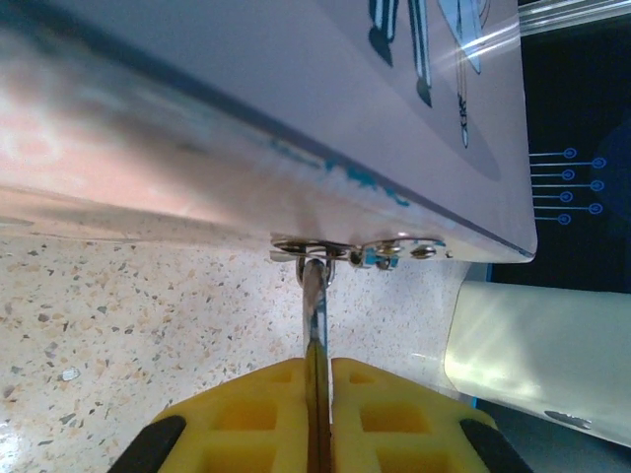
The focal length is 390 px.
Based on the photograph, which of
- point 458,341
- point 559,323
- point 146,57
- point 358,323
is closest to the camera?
point 146,57

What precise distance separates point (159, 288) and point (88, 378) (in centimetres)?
3.6

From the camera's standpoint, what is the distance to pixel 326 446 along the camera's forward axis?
6.5cm

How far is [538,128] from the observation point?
65.9 cm

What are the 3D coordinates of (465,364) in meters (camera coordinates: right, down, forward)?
(0.163, 0.139, 0.414)

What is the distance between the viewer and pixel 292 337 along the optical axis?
0.667 feet

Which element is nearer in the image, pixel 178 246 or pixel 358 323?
pixel 178 246

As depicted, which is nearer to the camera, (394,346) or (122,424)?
(122,424)

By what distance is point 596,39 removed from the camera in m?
0.640

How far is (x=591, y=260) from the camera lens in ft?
1.872

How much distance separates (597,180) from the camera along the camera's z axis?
590mm

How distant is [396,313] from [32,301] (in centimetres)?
25.7

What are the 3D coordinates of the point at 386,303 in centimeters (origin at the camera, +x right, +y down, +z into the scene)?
(5.5, 5.2, 29.6)

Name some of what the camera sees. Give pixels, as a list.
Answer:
- thin silver shackle (315, 315)

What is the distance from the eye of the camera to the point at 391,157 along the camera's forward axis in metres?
0.054

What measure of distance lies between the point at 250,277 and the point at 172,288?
0.134ft

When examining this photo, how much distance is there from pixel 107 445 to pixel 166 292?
53 millimetres

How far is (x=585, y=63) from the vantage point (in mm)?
642
